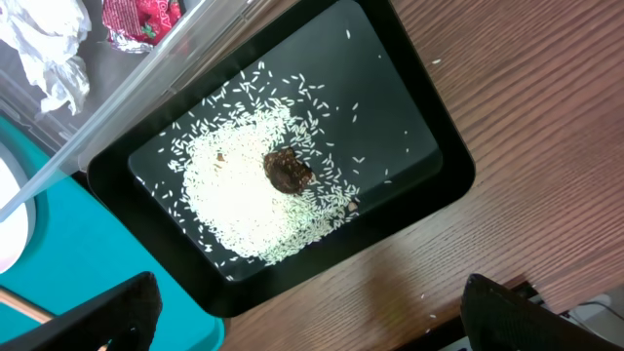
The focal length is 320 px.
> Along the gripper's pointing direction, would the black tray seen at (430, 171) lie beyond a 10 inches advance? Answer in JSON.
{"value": false}
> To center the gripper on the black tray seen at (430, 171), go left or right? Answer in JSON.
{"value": "right"}
